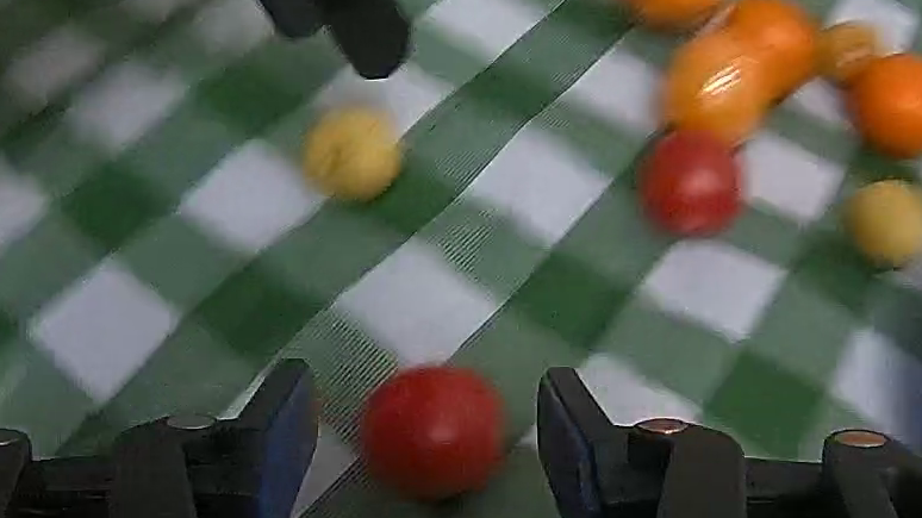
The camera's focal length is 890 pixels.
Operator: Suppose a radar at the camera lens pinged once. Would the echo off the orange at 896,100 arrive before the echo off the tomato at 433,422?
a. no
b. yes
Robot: a
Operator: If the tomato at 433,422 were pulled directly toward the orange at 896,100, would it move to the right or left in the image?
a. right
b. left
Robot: a
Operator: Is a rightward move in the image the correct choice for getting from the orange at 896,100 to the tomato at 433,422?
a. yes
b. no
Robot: b
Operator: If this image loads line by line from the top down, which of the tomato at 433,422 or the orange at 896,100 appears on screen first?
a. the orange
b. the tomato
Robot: a
